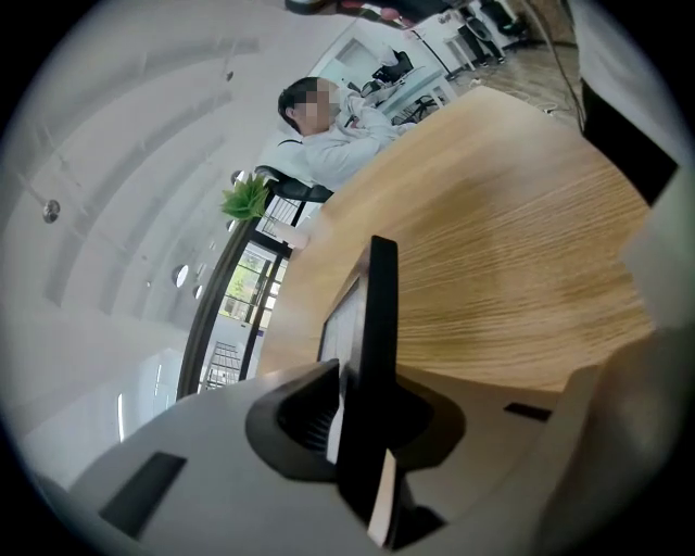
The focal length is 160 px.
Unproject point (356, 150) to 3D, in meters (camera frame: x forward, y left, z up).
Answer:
(0.518, -0.030, 0.470)

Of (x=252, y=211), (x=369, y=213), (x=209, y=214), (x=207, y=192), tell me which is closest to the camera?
(x=369, y=213)

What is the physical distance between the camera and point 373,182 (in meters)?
0.356

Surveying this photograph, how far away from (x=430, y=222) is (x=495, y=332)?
145 millimetres

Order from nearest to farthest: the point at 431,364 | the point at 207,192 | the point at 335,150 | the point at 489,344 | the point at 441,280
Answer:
the point at 489,344
the point at 431,364
the point at 441,280
the point at 335,150
the point at 207,192

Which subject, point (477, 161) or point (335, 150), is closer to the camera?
point (477, 161)

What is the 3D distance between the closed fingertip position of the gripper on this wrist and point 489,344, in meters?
0.100

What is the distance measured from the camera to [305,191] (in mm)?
710

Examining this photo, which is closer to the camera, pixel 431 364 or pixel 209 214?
pixel 431 364

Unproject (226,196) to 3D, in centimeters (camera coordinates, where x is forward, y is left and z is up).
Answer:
(38.1, 35.4, 23.5)

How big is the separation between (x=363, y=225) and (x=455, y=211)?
0.179 meters

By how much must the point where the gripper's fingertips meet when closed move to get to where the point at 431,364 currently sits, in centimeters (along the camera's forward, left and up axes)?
(1.6, -6.6, -2.4)

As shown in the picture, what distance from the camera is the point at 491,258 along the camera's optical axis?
118mm

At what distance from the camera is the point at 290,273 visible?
58.0 cm

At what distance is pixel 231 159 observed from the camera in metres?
3.852

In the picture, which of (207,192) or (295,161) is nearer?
(295,161)

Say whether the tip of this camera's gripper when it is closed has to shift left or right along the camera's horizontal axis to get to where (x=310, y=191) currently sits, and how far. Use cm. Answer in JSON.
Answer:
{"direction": "left", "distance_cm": 19.2}

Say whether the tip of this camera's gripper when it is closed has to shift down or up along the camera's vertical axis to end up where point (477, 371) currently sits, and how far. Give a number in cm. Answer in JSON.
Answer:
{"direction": "down", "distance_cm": 1.9}

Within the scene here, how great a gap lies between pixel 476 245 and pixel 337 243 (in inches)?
11.18

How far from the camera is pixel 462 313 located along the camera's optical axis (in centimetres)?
12.4

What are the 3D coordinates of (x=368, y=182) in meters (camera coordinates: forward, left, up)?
(0.376, -0.050, 0.236)

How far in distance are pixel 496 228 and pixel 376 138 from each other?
61.3cm

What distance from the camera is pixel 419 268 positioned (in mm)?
177

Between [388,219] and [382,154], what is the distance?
0.916ft

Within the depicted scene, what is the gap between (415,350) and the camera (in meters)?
0.144

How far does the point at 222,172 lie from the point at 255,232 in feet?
18.779

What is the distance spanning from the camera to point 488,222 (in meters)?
0.129
